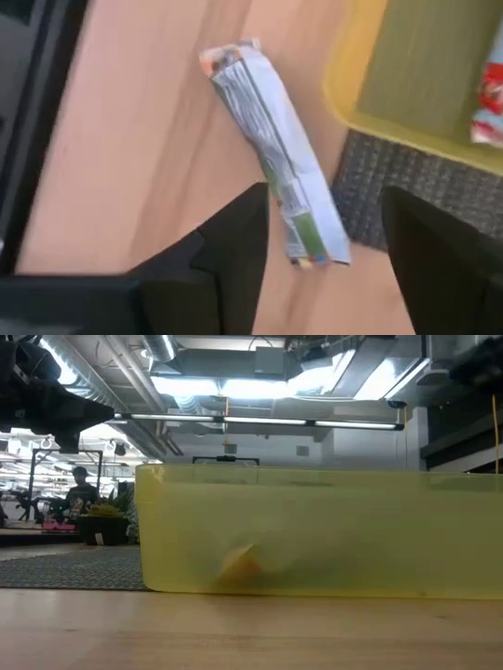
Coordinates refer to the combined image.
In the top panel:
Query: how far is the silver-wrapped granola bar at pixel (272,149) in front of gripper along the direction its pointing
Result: 9.3 cm
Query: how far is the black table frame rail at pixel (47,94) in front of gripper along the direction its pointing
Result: 12.0 cm
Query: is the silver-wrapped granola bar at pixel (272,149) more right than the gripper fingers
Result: No
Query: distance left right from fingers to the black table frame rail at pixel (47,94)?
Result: 16.5 cm left
